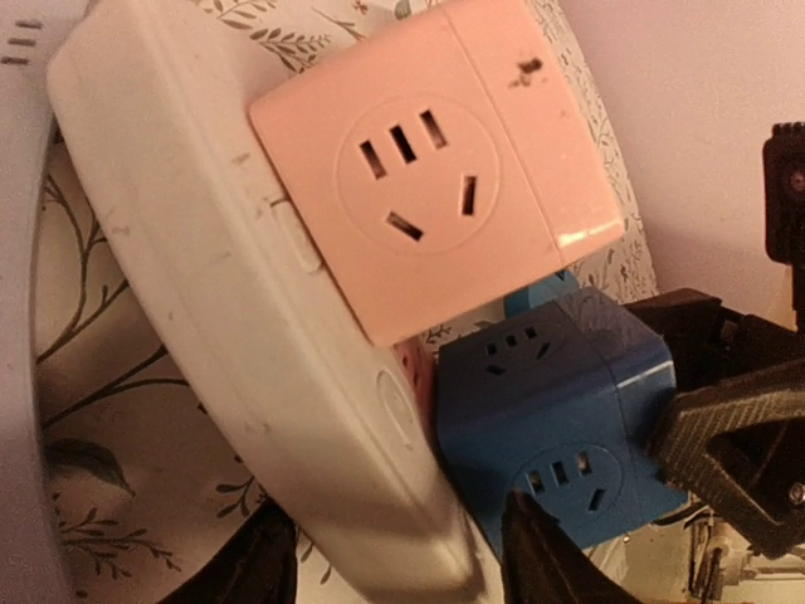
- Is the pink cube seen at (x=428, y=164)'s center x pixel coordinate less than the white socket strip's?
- No.
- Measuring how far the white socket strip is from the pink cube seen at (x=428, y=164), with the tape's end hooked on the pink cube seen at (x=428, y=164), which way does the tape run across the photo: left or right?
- Left.
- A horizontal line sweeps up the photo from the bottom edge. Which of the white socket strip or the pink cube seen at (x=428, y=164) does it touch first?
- The white socket strip.
